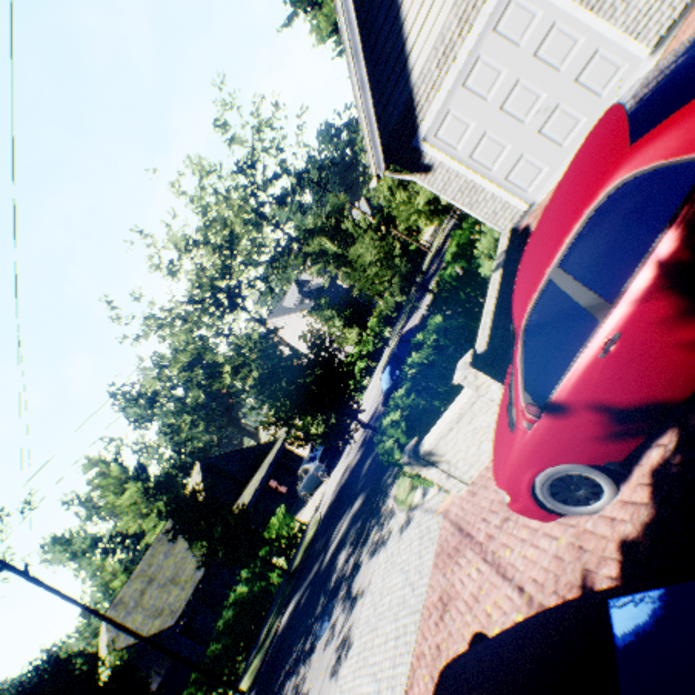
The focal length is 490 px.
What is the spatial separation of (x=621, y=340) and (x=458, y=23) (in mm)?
8669

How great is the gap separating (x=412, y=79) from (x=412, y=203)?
15309 millimetres

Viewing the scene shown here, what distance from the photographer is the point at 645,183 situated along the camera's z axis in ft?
10.5

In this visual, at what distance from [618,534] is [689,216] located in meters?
2.66

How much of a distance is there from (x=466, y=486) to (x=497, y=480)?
4.54m

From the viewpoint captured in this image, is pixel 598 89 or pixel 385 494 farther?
pixel 385 494

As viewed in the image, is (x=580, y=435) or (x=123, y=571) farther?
(x=123, y=571)

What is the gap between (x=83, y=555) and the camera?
7161cm

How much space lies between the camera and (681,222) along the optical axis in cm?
315

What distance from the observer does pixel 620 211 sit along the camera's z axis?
3358mm

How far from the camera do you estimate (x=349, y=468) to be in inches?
919

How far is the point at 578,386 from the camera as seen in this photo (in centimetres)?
397

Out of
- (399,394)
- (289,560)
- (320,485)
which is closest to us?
(399,394)

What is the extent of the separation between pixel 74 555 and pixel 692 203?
88.3m

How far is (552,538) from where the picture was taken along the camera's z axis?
5326mm

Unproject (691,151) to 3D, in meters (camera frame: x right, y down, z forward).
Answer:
(2.04, -1.15, 3.01)

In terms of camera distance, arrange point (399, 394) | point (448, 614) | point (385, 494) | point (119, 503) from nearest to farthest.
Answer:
point (448, 614)
point (399, 394)
point (385, 494)
point (119, 503)

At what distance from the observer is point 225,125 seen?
37.6 metres

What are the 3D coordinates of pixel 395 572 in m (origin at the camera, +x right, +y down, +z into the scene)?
(1.06, 4.98, 10.64)

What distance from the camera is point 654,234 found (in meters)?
3.28

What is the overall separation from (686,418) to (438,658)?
16.8 feet

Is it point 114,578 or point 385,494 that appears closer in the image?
point 385,494

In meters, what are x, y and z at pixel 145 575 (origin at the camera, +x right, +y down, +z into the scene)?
(-14.08, 15.98, 33.37)
